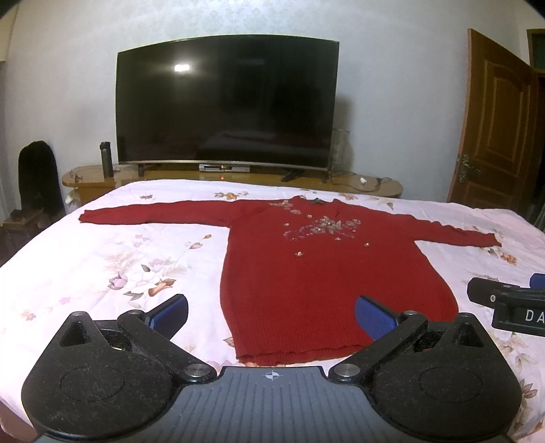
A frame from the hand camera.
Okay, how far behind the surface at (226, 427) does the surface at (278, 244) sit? 0.484 m
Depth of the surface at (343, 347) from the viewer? 0.298 m
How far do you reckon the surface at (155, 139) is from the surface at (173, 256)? 1.096 m
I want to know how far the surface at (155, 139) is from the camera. 1.246 m
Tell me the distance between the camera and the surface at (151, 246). 0.458 m
